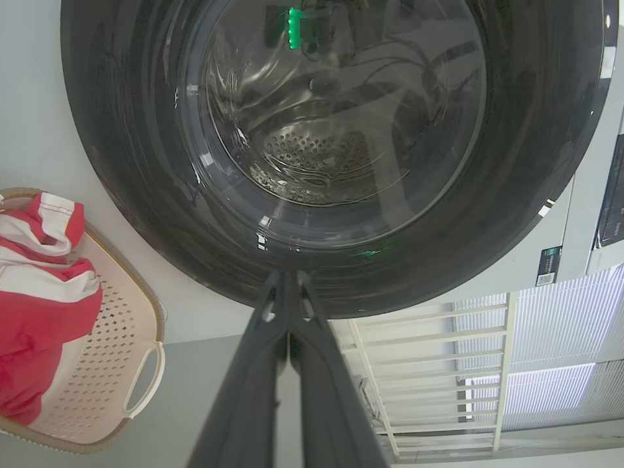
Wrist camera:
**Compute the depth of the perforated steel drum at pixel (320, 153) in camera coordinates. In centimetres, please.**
Roughly 37.8 centimetres.

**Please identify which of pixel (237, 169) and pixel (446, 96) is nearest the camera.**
pixel (446, 96)

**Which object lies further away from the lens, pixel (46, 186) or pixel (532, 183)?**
Pixel (46, 186) is deeper.

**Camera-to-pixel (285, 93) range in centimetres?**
The camera is 34.4 centimetres from pixel (285, 93).

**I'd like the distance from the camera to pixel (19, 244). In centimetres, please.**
I'd estimate 30.6 centimetres.

